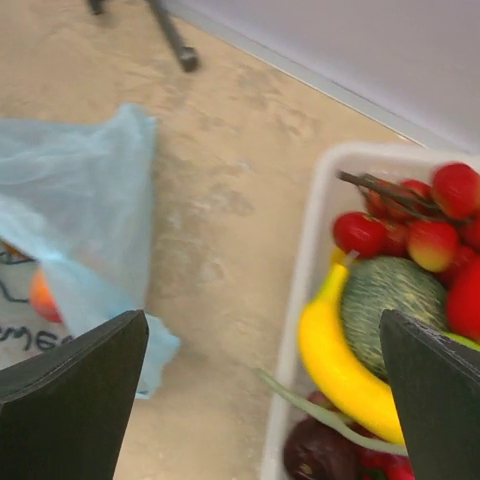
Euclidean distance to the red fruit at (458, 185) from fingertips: 24 centimetres
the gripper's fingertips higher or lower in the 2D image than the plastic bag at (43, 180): lower
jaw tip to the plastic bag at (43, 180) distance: 22 centimetres
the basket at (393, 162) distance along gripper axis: 25 centimetres
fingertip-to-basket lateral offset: right by 12 centimetres
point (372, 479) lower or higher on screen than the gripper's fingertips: lower
